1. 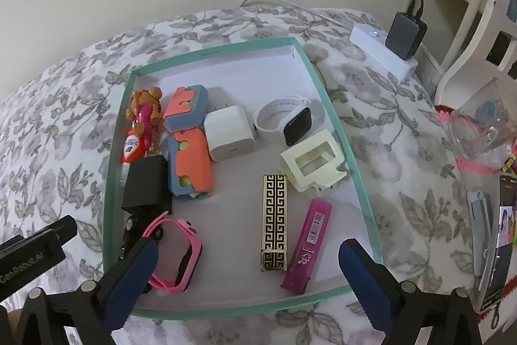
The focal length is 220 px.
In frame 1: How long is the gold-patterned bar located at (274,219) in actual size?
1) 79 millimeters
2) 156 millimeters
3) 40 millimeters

1)

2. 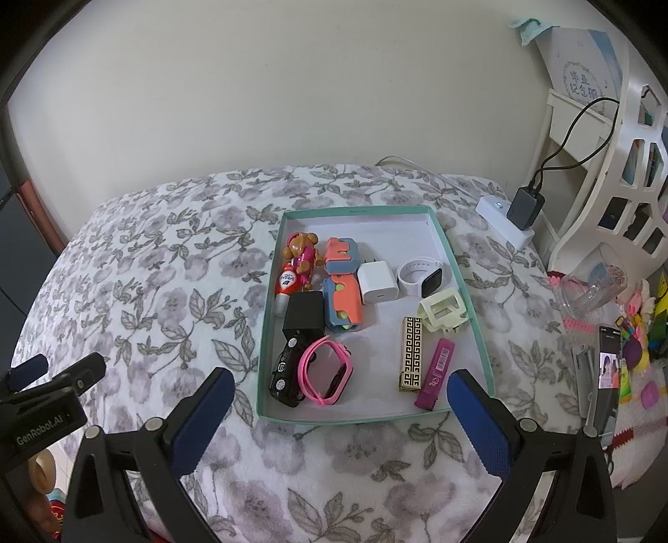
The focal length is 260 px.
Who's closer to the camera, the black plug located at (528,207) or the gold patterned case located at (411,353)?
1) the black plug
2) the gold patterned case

2)

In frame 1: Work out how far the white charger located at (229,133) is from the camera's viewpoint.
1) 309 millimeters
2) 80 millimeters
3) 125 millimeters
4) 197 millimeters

4)

